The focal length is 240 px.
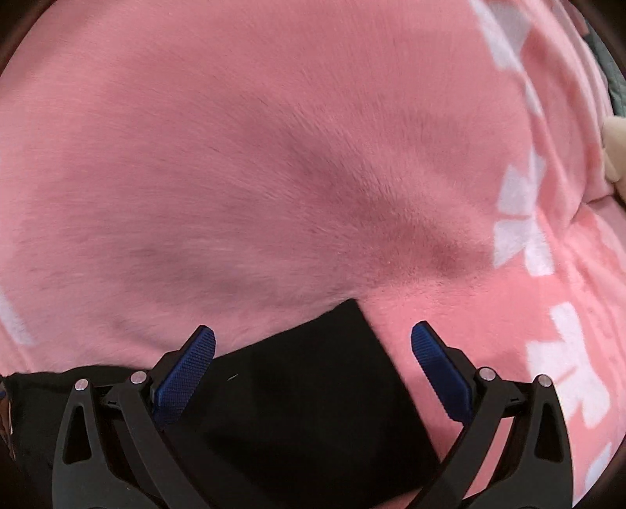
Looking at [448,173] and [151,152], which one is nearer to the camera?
[151,152]

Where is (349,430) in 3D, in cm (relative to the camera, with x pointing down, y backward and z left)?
(9.1, -10.2, -2.0)

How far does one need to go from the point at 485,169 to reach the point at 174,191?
0.161 meters

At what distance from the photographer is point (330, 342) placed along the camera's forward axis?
133 mm

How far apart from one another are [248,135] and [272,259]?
2.27 inches

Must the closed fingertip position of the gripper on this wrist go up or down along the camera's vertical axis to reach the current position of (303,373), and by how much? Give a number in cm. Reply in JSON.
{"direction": "down", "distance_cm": 3.0}

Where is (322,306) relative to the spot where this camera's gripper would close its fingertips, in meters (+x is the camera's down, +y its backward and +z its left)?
(-0.008, -0.003, -0.005)

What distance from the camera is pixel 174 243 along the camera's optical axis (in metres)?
0.102

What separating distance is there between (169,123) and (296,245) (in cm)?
8.1

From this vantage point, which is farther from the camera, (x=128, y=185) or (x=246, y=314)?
(x=246, y=314)

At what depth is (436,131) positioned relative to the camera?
9.5cm

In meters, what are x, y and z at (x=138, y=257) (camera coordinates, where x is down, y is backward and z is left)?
(0.001, -0.101, 0.088)

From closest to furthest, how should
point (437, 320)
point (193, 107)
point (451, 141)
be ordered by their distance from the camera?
point (193, 107), point (451, 141), point (437, 320)

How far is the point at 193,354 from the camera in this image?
0.280 feet

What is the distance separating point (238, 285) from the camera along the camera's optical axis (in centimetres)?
11.8

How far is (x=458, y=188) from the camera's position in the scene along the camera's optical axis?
11.0 cm

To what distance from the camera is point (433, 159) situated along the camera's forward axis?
101 mm

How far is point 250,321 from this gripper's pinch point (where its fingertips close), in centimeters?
3.5

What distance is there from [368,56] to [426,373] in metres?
0.139

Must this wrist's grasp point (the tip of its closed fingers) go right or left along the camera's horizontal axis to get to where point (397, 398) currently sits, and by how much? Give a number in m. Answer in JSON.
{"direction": "right", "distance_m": 0.044}

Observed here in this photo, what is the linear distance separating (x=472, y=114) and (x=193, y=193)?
0.475 ft

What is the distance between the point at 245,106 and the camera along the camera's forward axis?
8.0cm

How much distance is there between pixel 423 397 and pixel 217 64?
0.604ft

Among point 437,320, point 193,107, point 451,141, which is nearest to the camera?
point 193,107

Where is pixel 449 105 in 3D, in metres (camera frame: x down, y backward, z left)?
(-0.075, -0.089, -0.068)

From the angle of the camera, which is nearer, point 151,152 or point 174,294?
point 151,152

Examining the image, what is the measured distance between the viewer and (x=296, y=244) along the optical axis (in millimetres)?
113
